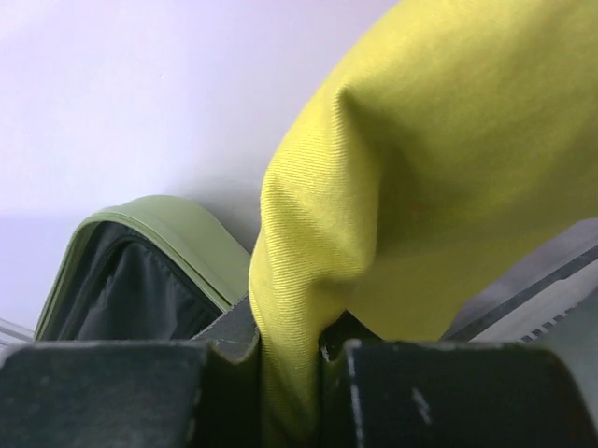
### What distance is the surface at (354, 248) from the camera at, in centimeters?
8

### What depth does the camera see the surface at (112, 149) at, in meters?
0.42

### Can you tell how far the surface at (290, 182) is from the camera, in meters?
0.07

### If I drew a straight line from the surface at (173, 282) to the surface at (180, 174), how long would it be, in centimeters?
13

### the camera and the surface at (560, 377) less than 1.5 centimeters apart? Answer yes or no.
no

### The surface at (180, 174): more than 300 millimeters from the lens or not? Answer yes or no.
yes

